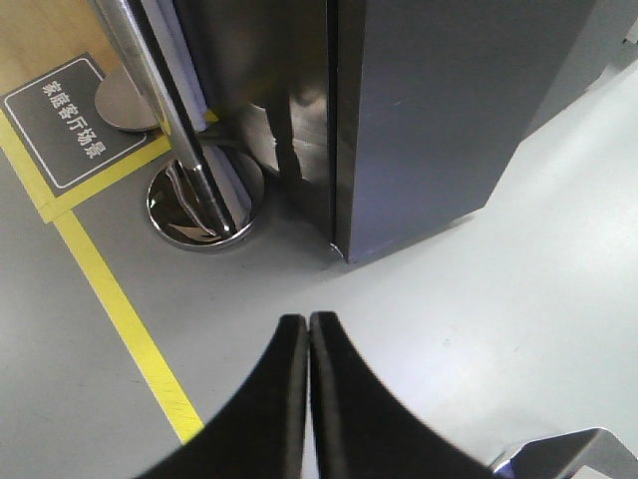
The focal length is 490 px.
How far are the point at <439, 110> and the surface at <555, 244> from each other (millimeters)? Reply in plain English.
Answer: The actual distance between the point at <439, 110> and the surface at <555, 244> is close to 585 millimetres.
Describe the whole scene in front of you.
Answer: I'm looking down at a smooth grey floor with yellow lines and a dark sign with white Chinese characters in the upper left. A metal post on a round, shiny base stands beside large dark grey panels at the top. My two dark gripper fingers reach up from the bottom, and part of a dark object shows in the lower right corner.
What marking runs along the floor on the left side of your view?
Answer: A yellow line
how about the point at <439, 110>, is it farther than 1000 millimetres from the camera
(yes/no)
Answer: no
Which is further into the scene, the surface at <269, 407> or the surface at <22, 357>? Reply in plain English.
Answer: Of the surface at <269, 407> and the surface at <22, 357>, the more distant from the viewpoint is the surface at <22, 357>.
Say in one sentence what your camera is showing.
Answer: My gripper's dark fingers point over a grey floor towards a tall dark grey panel and a metal post on a shiny round base.
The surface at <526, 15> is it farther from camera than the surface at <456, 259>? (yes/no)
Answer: no
